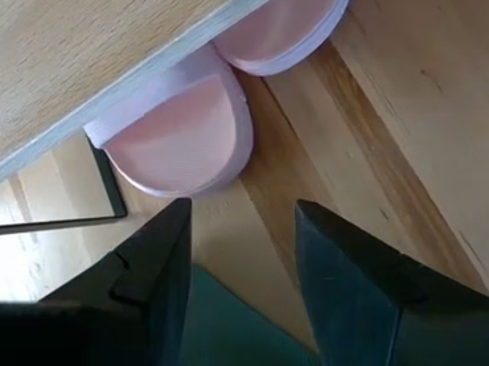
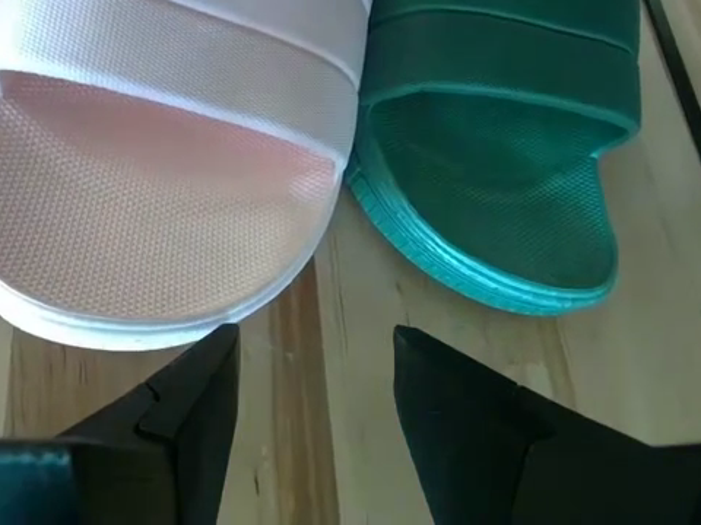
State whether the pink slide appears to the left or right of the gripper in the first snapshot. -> left
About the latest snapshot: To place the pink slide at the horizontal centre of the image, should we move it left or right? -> right
